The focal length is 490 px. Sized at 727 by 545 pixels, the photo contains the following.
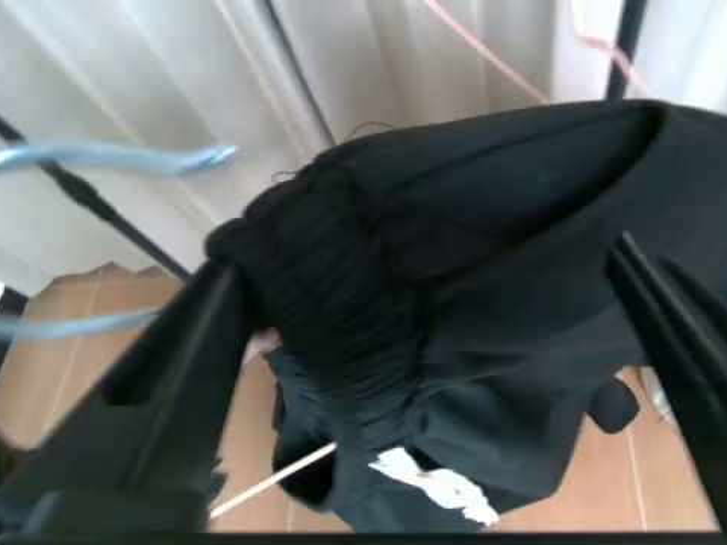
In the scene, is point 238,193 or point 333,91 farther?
point 238,193

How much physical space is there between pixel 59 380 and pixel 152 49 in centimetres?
127.1

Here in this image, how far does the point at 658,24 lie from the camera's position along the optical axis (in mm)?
701

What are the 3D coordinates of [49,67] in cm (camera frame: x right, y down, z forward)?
(-51.1, -33.6, 84.3)

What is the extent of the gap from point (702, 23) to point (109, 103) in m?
0.958

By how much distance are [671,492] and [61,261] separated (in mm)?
1841

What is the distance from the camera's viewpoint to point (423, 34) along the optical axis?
2.356 feet

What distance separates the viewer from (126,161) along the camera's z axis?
3.538 ft

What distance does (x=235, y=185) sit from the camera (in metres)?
1.096

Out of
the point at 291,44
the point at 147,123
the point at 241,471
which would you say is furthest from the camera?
the point at 241,471

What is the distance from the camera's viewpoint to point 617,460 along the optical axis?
3.653 feet

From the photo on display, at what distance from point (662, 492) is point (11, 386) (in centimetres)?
191.0

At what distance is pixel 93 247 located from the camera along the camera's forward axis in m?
1.559

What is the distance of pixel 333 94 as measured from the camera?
33.00 inches

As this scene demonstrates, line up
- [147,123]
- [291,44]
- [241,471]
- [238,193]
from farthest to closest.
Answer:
[241,471] → [238,193] → [147,123] → [291,44]

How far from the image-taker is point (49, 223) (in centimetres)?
143.3

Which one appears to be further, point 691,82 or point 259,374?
point 259,374

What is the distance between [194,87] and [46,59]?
0.231m

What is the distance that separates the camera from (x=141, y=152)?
1.016m

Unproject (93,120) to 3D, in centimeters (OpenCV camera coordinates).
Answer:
(-50.1, -28.4, 95.7)

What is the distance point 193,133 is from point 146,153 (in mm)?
121

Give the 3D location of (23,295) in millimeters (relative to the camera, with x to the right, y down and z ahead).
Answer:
(-1198, 83, 1834)

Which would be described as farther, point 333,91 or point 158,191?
point 158,191
